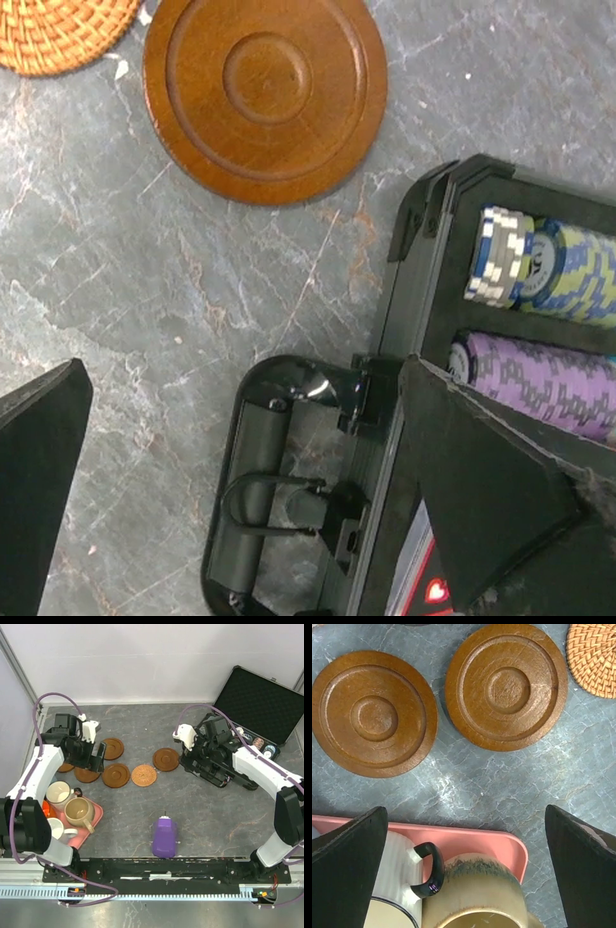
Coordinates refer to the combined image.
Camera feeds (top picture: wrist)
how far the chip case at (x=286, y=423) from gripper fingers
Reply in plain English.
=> The distance separating the chip case at (x=286, y=423) from the fingertips is 108 mm.
